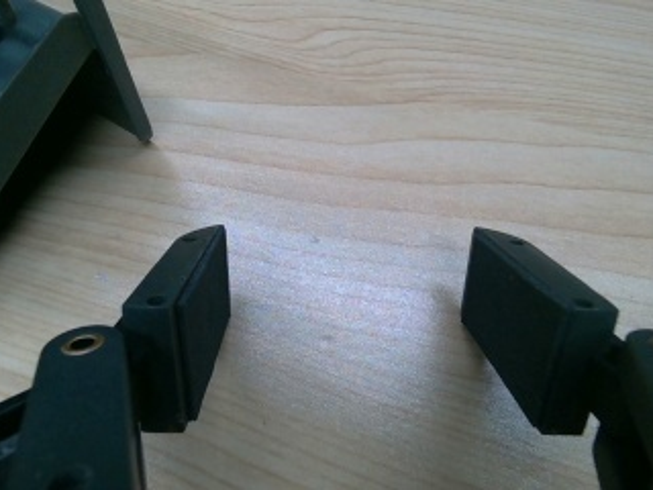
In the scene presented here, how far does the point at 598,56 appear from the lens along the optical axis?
15.6 centimetres

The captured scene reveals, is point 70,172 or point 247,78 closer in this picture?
point 70,172

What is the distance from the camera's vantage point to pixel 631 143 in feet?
0.449

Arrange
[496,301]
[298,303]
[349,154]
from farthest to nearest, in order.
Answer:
[349,154]
[298,303]
[496,301]

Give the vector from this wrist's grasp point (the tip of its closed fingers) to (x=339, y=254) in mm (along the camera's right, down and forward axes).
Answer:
(-2, -4, 3)

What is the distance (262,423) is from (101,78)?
0.094 metres

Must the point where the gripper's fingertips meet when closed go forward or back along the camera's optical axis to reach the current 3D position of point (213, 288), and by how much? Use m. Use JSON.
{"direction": "back", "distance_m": 0.032}

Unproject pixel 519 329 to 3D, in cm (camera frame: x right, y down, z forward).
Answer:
(3.3, 1.5, 7.7)

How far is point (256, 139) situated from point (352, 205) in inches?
1.44

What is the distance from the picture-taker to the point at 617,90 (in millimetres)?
148

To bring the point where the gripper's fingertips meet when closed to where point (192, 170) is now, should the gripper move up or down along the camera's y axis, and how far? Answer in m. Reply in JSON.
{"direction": "up", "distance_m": 0.028}

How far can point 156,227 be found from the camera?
11.8 cm

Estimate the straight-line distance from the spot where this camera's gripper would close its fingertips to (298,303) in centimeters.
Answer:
1.5

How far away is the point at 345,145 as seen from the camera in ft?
0.437

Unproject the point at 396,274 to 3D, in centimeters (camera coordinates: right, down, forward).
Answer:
(1.8, 0.8, 11.4)

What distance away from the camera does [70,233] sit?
0.116 meters

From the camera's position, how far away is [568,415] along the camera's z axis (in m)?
0.071

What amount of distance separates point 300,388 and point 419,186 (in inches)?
2.54

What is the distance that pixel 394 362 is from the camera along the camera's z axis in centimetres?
10.3

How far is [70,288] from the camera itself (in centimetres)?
10.9

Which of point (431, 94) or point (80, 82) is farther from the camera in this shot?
point (431, 94)

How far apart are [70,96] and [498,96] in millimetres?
135

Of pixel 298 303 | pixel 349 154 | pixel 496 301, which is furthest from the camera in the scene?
pixel 349 154

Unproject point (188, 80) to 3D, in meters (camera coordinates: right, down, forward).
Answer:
(-0.046, -0.054, 0.145)

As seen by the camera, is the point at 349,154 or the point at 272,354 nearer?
the point at 272,354

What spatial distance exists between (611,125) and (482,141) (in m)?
0.042

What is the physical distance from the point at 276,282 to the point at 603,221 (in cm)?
9.0
